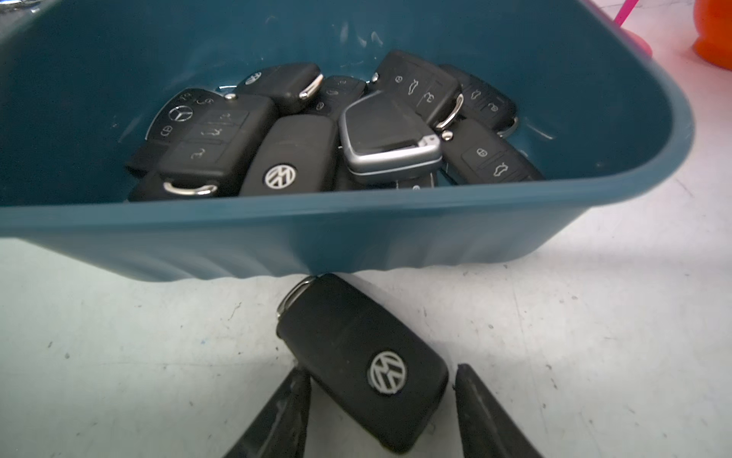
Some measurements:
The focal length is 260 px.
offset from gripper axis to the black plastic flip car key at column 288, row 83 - Left: 4.4 centimeters, up: 9.1 centimeters
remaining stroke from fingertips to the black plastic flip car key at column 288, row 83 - 9.0 centimeters
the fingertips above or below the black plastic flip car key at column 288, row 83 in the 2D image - Below
